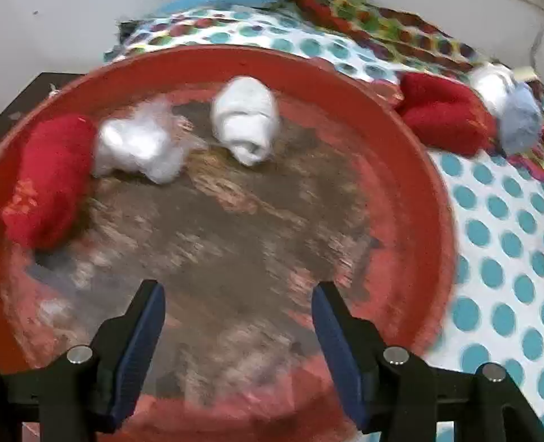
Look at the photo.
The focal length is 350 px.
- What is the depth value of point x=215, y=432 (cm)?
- Approximately 15.3 centimeters
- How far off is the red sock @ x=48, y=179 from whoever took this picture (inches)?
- Approximately 7.0 inches
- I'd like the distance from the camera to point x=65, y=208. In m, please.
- Approximately 0.186 meters
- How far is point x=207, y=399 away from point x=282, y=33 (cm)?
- Approximately 34.2 centimeters
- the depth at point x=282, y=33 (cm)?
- Approximately 33.3 centimeters
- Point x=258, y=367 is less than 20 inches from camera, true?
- Yep
